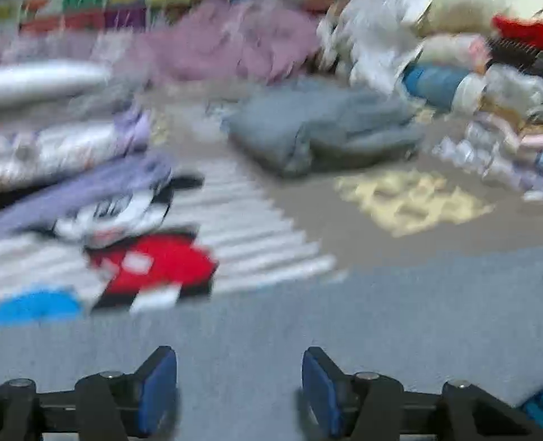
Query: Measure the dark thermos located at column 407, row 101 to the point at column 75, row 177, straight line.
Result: The camera can't see the dark thermos from here.
